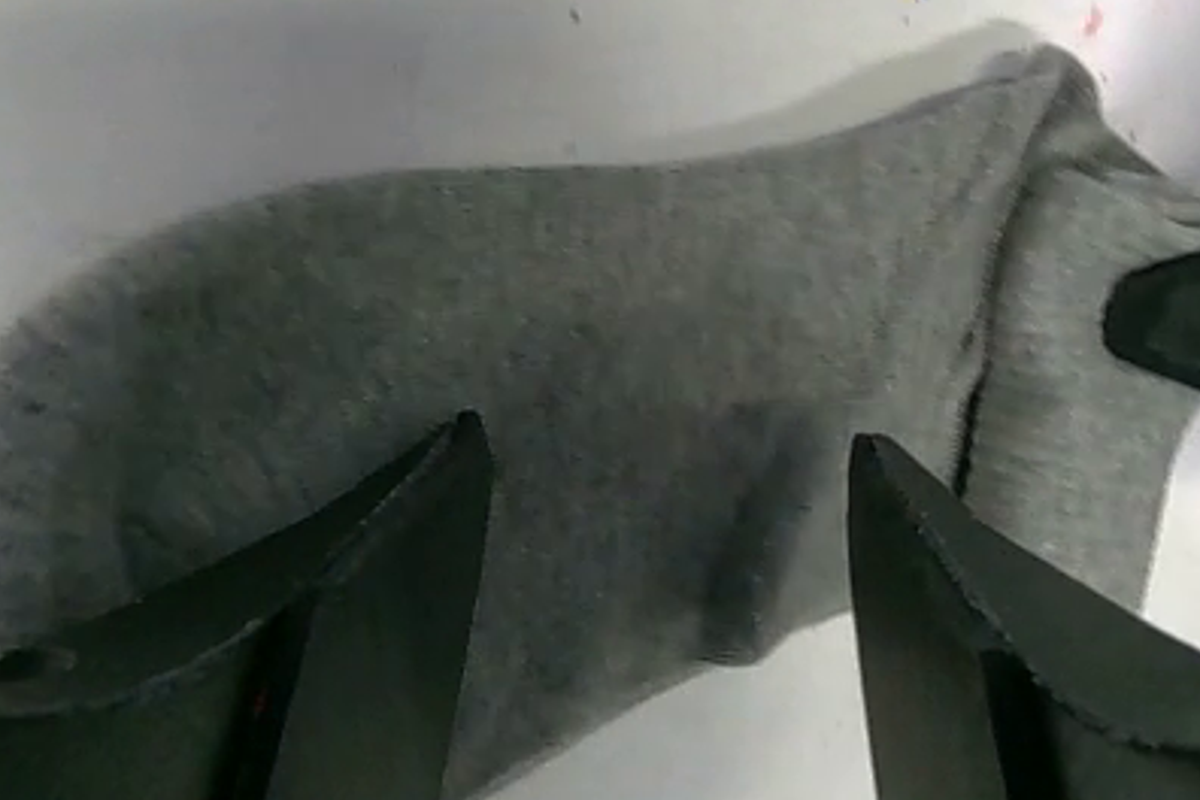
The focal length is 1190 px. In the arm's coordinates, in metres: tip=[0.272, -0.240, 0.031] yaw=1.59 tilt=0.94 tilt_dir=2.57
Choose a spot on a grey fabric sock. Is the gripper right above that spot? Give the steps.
Grey fabric sock: pixel (671, 337)
Where the gripper would land: (585, 424)
Gap right in the picture ≈ 0.013 m
Gap up in the picture ≈ 0.011 m
Picture right, in the arm's axes = (cos(yaw), sin(yaw)) = (cos(1.59), sin(1.59)) = (-0.019, 1.000)
Picture up, in the arm's axes = (-sin(yaw), cos(yaw)) = (-1.000, -0.019)
Move = gap right × picture right + gap up × picture up = 0.013 × (-0.019, 1.000) + 0.011 × (-1.000, -0.019) = (-0.011, 0.013) m
Goal = tip + move = (0.272, -0.240) + (-0.011, 0.013) = (0.261, -0.227) m
Length of the move = √((-0.011)² + 0.013²) = 0.017 m
Lined up (within 0.02 m)? 0.017 < 0.02, so yes
